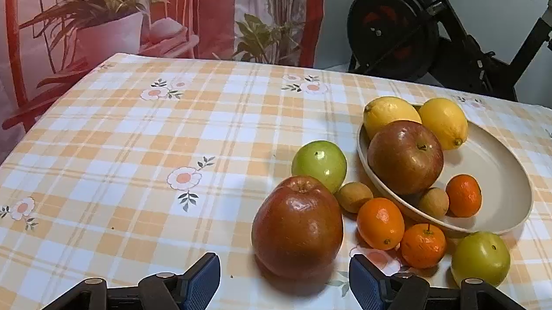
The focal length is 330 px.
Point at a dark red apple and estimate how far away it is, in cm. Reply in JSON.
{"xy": [298, 225], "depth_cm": 18.9}
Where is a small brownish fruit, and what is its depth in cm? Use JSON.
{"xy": [434, 203], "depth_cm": 24.5}
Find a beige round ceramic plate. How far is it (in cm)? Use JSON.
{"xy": [482, 156], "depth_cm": 32.8}
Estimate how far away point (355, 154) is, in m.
0.32
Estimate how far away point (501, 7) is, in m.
1.02
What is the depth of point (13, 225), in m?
0.22
